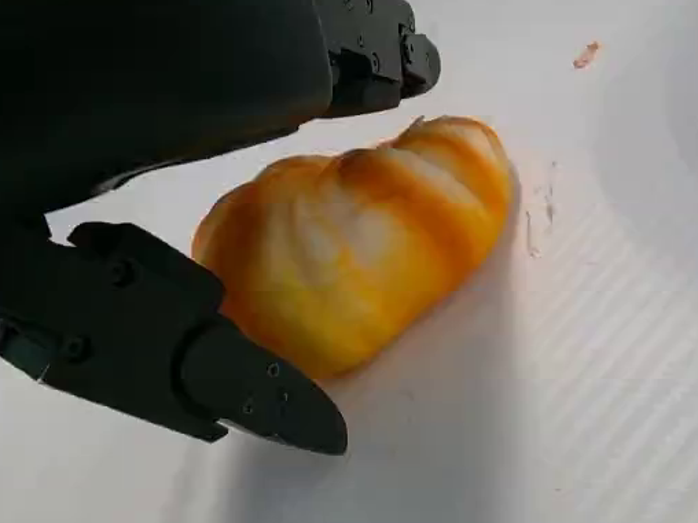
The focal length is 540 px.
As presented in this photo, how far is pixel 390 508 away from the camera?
122 millimetres

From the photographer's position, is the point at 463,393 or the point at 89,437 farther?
the point at 89,437

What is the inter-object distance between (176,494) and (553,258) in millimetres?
128

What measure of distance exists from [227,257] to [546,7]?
0.197 meters

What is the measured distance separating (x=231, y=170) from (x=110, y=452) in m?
0.170

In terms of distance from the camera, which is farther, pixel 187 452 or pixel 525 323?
pixel 187 452

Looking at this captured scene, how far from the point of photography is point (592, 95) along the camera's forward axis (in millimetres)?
183

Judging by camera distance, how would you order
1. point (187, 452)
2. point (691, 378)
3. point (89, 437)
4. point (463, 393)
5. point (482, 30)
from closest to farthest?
point (691, 378) → point (463, 393) → point (187, 452) → point (89, 437) → point (482, 30)

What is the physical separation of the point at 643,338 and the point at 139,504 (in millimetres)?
149

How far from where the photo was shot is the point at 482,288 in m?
0.151

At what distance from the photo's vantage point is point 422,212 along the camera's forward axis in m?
0.138

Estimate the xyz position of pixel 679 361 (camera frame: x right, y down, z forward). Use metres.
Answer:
(0.067, 0.020, 0.110)

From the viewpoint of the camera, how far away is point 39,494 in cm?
19.8

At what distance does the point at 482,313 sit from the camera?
14.5cm

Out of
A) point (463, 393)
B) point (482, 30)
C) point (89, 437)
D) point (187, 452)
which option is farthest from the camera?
point (482, 30)

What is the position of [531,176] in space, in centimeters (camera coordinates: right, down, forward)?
(5.8, -2.7, 17.2)

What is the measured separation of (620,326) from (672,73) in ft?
0.316

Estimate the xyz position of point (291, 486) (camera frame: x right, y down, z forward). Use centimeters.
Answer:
(-1.5, 5.8, 14.0)

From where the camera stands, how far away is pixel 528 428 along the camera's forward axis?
0.117 metres

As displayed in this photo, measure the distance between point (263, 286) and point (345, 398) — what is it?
4.1 centimetres

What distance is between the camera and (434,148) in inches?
5.87

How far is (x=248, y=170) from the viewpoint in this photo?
0.296m

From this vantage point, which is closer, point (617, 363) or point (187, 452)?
point (617, 363)
